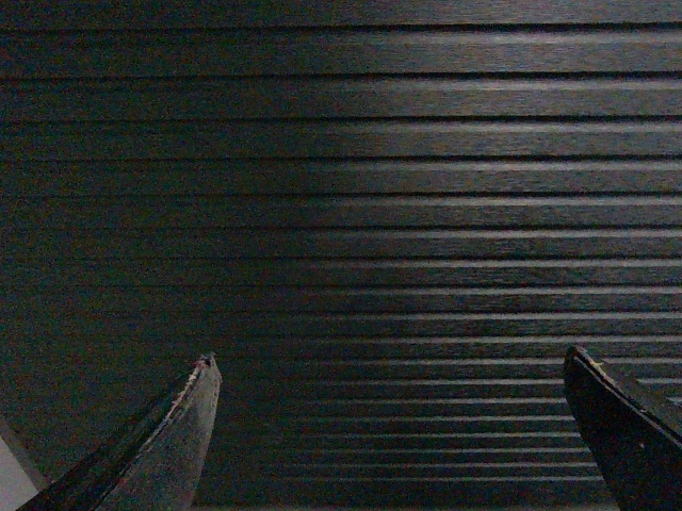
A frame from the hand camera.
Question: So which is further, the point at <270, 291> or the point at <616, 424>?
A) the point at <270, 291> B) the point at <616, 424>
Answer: A

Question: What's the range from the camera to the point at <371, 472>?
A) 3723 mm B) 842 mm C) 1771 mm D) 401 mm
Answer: D

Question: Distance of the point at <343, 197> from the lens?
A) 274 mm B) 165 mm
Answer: A

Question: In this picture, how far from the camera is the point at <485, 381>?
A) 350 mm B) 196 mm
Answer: A

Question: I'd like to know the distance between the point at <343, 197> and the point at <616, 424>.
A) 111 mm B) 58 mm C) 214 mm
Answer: C

